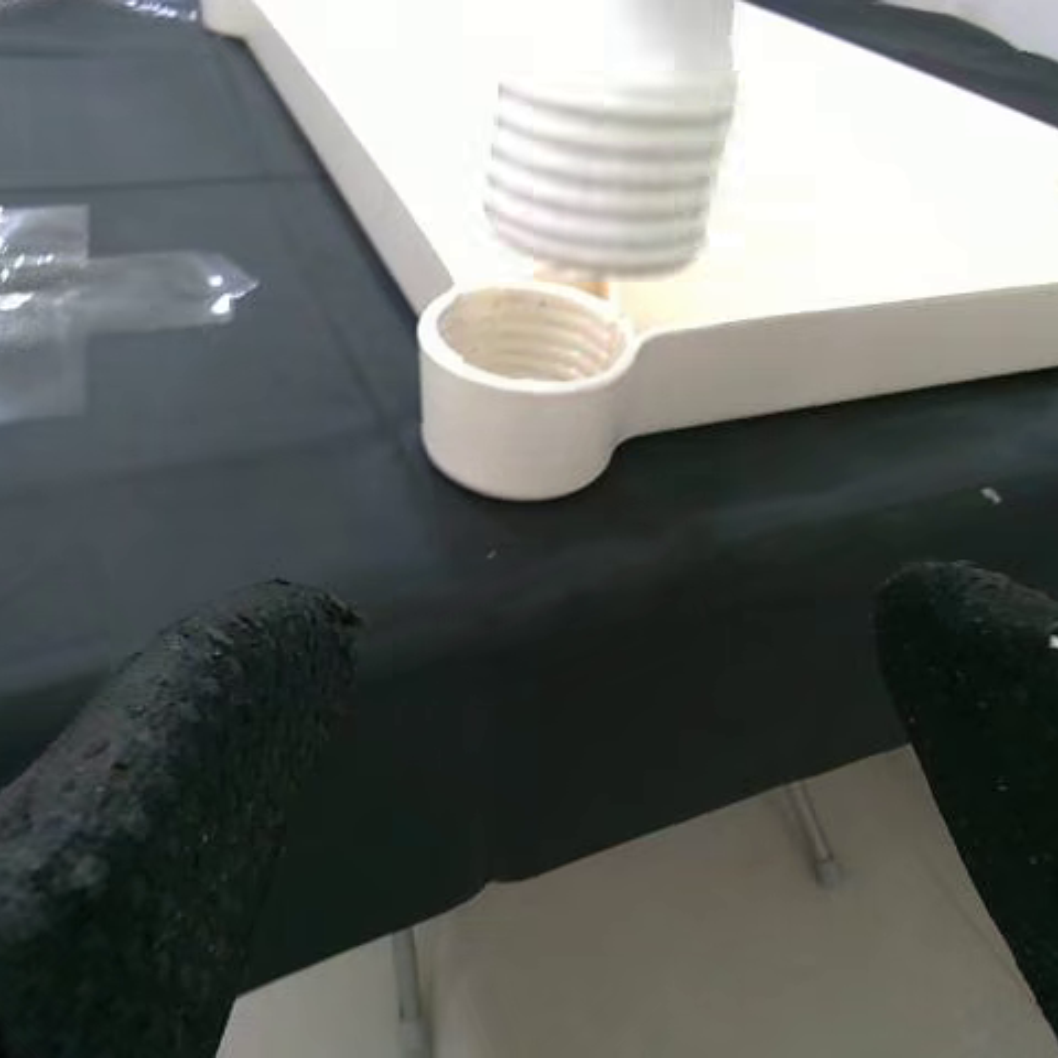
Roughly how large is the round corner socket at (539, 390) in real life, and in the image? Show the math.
True span: about 5.5 cm
Edge pixels: (422, 390), (620, 390)
Apparent span = 620 - 422 = 198 px
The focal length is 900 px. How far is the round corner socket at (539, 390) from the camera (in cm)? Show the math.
Depth = focal length * true span / apparent span = 900 * 5.5 / 198 = 25.0 cm
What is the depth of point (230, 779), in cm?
7.2
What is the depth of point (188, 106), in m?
0.511
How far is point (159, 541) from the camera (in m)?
0.232
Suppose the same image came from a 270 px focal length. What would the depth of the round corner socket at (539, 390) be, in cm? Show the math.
Depth = focal length * true span / apparent span = 270 * 5.5 / 198 = 7.5 cm
